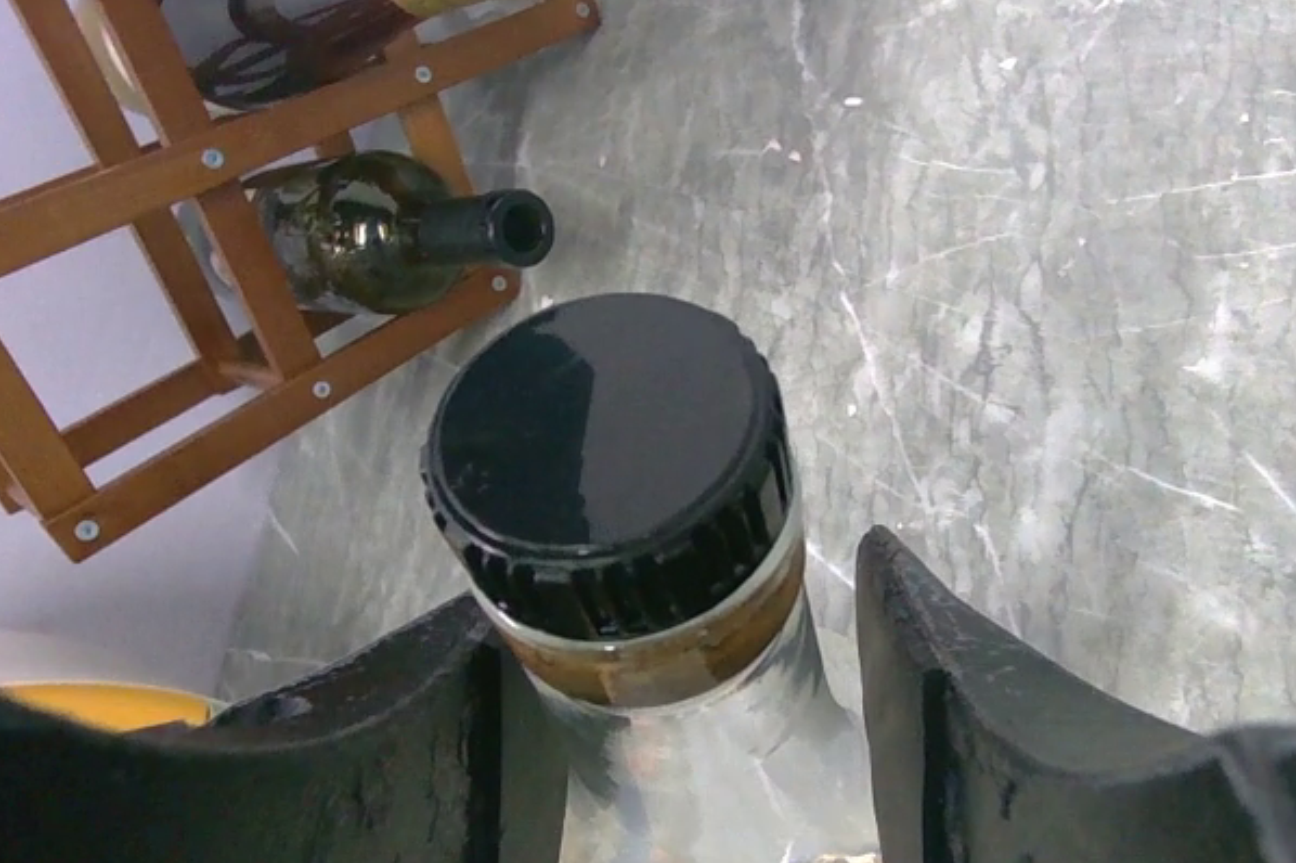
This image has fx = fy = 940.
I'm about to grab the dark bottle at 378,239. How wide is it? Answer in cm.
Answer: ~6.9 centimeters
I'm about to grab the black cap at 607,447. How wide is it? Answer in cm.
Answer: ~2.7 centimeters
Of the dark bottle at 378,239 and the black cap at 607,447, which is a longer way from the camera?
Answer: The dark bottle
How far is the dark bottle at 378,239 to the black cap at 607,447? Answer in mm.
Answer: ~381 millimeters
